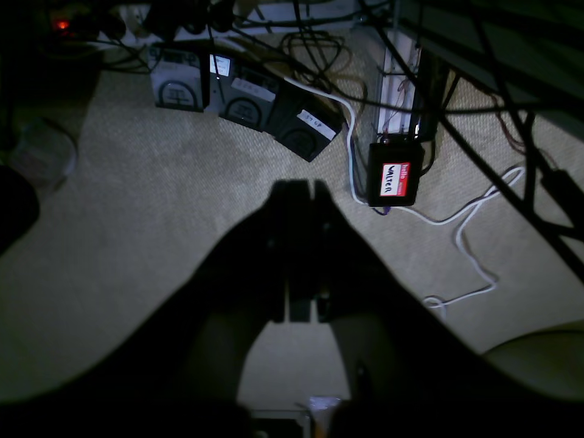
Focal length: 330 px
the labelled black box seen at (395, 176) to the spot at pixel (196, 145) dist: 35.9 centimetres
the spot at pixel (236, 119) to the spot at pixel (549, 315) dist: 97.1 centimetres
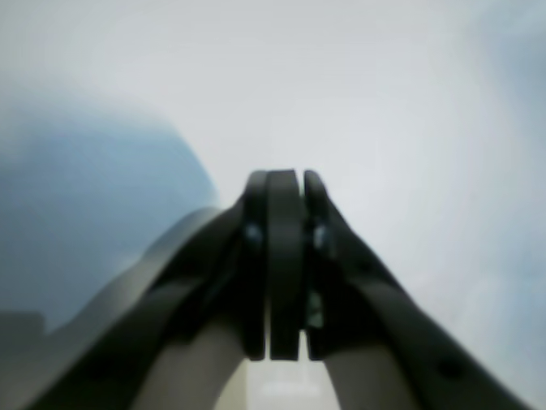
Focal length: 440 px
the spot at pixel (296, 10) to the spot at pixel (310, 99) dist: 3.0 centimetres
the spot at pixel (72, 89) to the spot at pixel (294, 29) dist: 7.2 centimetres
